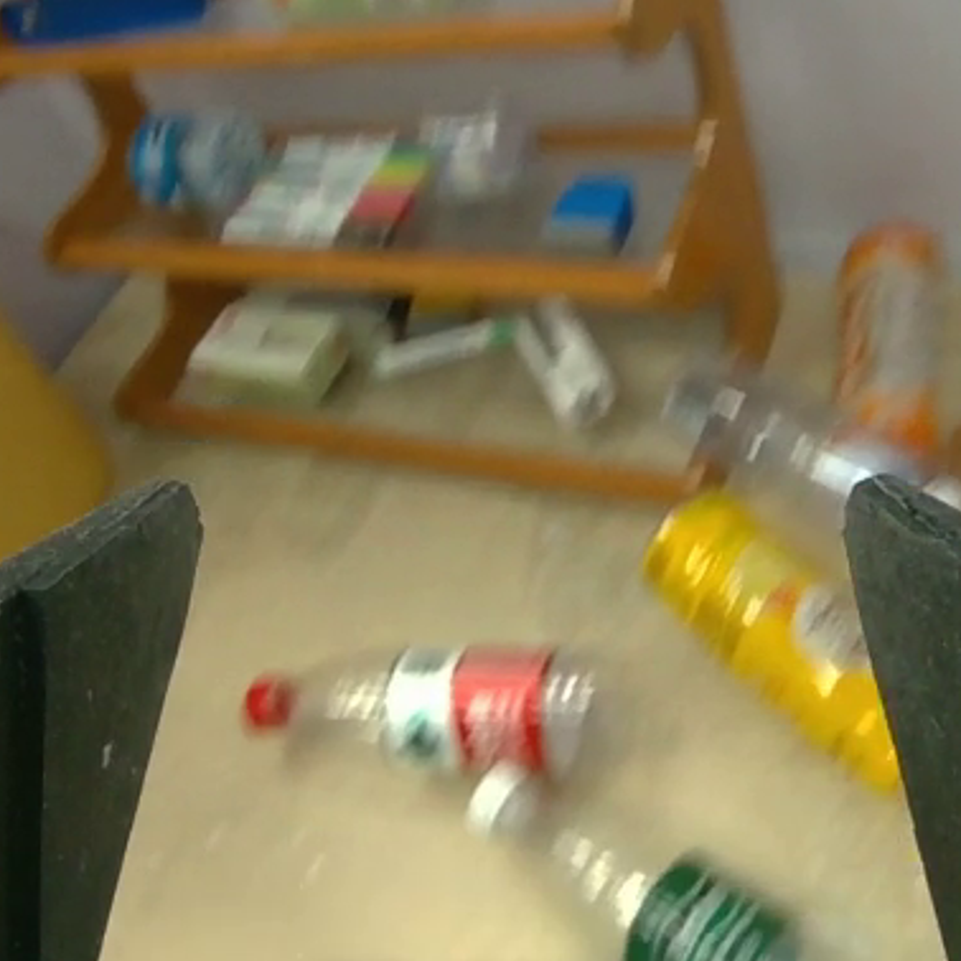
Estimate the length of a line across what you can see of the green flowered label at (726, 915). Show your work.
True size ~ 6.1 cm
Opposite edges: (636, 915), (779, 915)
Size in pixels = 779 - 636 = 143 px
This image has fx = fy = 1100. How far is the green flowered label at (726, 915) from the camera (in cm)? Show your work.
Distance = focal length * true size / size in pixels = 1100 * 6.1 / 143 = 46.9 cm
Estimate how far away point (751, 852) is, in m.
0.536
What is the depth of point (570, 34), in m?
0.519
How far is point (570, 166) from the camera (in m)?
0.670
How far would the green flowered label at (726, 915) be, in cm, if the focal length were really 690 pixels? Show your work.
Distance = focal length * true size / size in pixels = 690 * 6.1 / 143 = 29.4 cm
